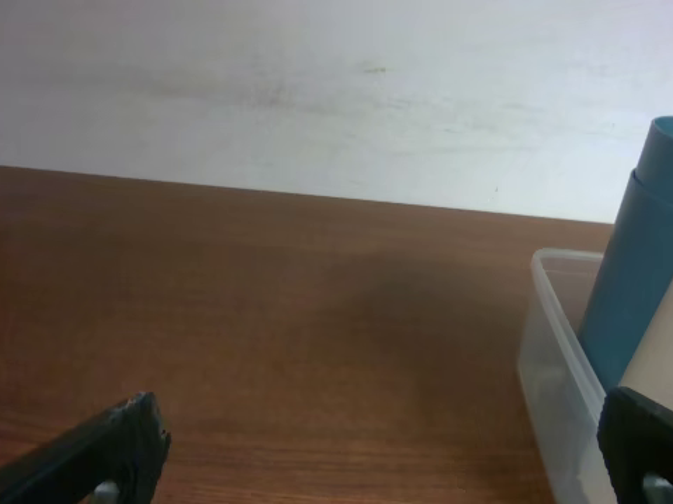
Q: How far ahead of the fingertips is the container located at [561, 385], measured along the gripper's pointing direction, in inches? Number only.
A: 5.2
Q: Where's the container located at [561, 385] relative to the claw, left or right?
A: right
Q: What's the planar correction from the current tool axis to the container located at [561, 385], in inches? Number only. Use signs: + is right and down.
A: 4.0, 4.5
